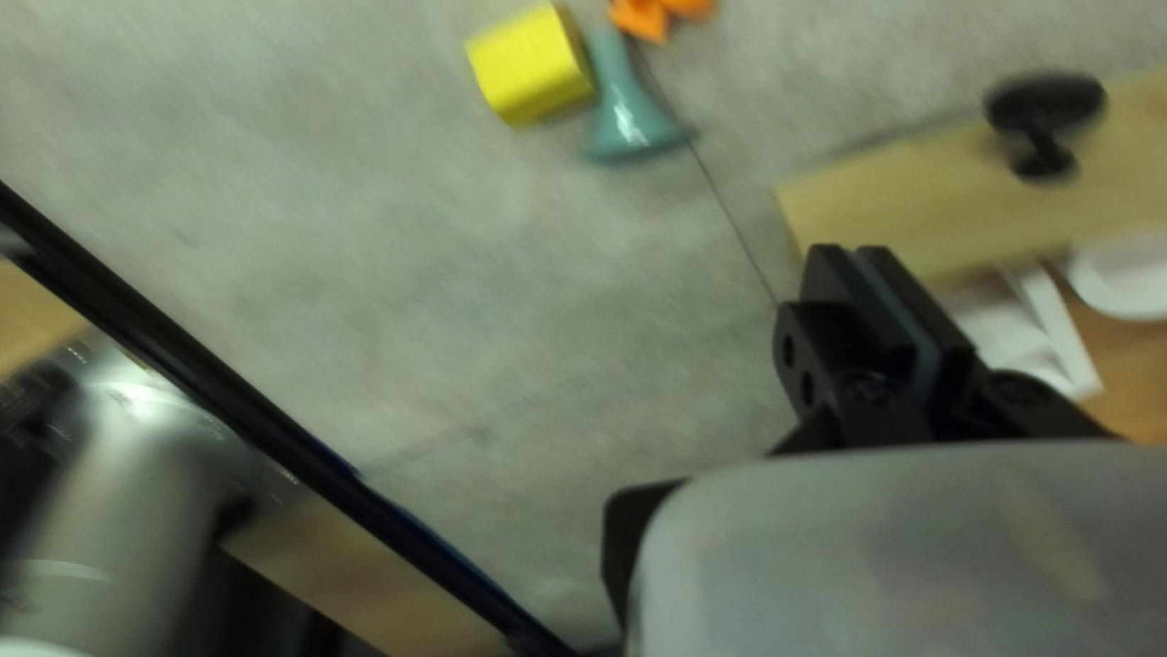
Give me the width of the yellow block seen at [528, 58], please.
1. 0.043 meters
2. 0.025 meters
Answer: 1
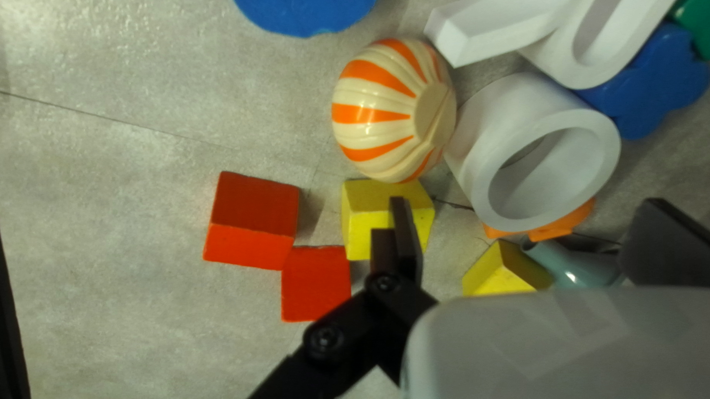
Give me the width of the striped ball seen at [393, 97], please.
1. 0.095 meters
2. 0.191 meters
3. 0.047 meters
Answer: 3
